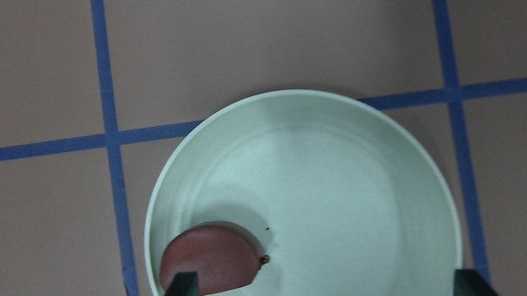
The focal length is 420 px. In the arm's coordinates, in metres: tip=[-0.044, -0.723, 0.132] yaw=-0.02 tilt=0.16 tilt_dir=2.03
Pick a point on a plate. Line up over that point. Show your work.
Plate: at (345, 201)
Spot straight below the gripper: (322, 221)
Error right in the image ≈ 0.016 m
Error up in the image ≈ 0.013 m
Image right, in the arm's axes = (cos(yaw), sin(yaw)) = (cos(-0.02), sin(-0.02)) = (1.000, -0.020)
Image up, in the arm's axes = (-sin(yaw), cos(yaw)) = (0.020, 1.000)
Move = error right * image right + error up * image up = 0.016 * (1.000, -0.020) + 0.013 * (0.020, 1.000) = (0.016, 0.013) m
New position = tip + move = (-0.044, -0.723) + (0.016, 0.013) = (-0.028, -0.710) m
Distance to move = sqrt(0.016^2 + 0.013^2) = 0.021 m
Already lined up (within 0.02 m)? 0.021 >= 0.02, so no
